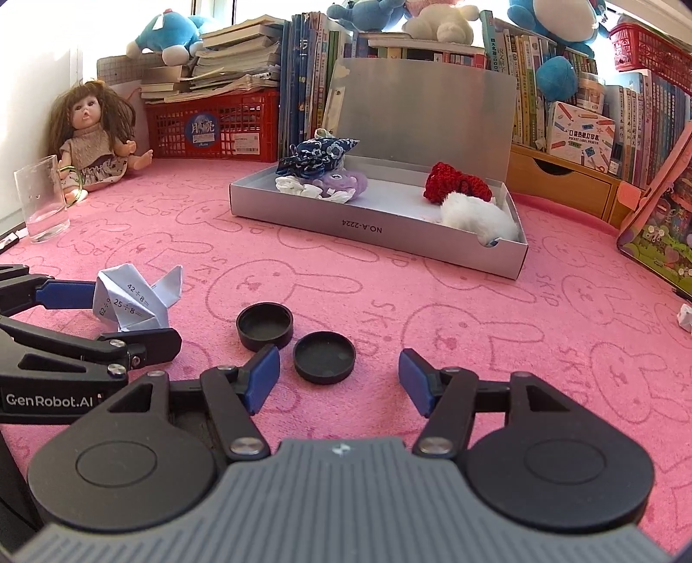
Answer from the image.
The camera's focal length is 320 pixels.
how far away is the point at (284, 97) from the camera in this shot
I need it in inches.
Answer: 20.4 in
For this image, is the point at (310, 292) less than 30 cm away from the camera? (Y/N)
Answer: Y
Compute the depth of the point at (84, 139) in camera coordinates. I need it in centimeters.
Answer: 41.8 cm
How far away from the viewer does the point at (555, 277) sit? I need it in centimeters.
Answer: 26.4 cm
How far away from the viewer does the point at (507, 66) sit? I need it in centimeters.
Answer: 42.6 cm
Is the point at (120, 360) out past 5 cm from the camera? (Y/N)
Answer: Y
